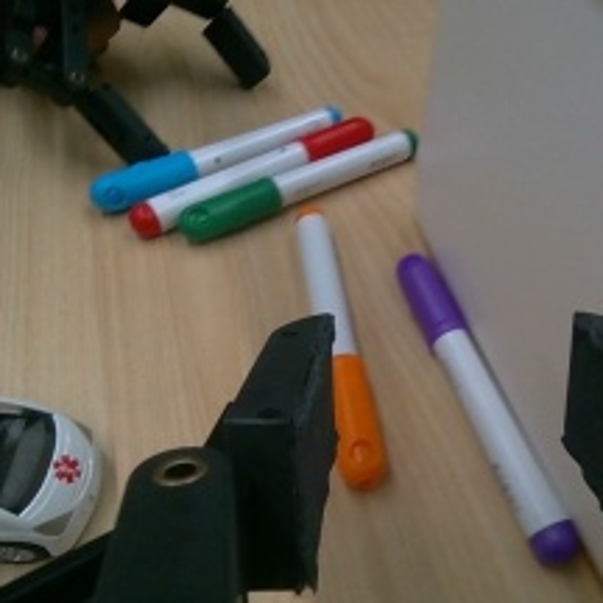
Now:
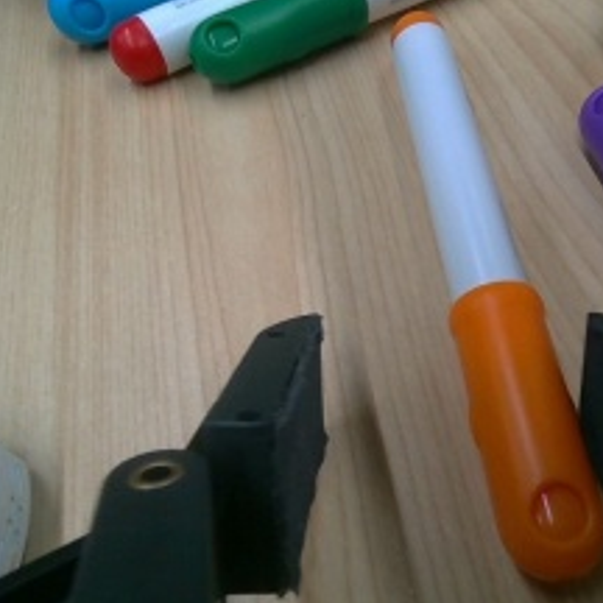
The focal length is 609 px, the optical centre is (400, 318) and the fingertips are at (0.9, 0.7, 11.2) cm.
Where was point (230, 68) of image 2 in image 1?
[201, 233]
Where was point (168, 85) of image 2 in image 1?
[160, 239]
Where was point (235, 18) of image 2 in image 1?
[206, 206]
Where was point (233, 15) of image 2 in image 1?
[205, 204]
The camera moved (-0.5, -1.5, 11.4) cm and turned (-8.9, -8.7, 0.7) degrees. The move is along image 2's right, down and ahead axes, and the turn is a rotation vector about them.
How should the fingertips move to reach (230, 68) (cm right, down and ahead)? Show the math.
Match in image 1: (201, 233)
Lens distortion: small
Without the rotation = (201, 233) rotated by (8.9, 8.7, -0.7) degrees = (293, 141)
Parallax in y = 141 - 68 = 73 px
Pixels from centre = 141 - 318 = -177 px
Depth = (focal length · move down - pixels from centre · move ahead) / parallax = (609 · (-1.5) - (-177) · 11.4) / 73 = (-913.5 - (-2017.8)) / 73 = 1104.3 / 73 = 15.1 cm
Right of the camera = (x - centre x) · depth / focal length = (230 - 400) · 15.1 / 609 = -4.2 cm
Down from the camera = (y - centre y) · depth / focal length = (68 - 318) · 15.1 / 609 = -6.2 cm
From the fingertips = (right, down, depth) - fingertips = (-4.2, -6.2, 15.1) - (0.9, 0.7, 11.2) = (-5.1, -6.9, 3.9) cm
Between the fingers? no
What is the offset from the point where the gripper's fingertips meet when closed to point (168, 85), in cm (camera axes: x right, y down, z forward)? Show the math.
Match in image 1: (160, 239)
Lens distortion: small
Without the rotation = (160, 239) rotated by (8.9, 8.7, -0.7) degrees = (254, 148)
Parallax in x = 254 - 168 = 86 px
Pixels from centre = 254 - 400 = -146 px
Depth = (focal length · move right - pixels from centre · move ahead) / parallax = (609 · (-0.5) - (-146) · 11.4) / 86 = (-304.5 - (-1664.4)) / 86 = 1359.9 / 86 = 15.8 cm
Right of the camera = (x - centre x) · depth / focal length = (168 - 400) · 15.8 / 609 = -6.0 cm
Down from the camera = (y - centre y) · depth / focal length = (85 - 318) · 15.8 / 609 = -6.0 cm
From the fingertips = (right, down, depth) - fingertips = (-6.0, -6.0, 15.8) - (0.9, 0.7, 11.2) = (-6.9, -6.7, 4.6) cm
Between the fingers? no
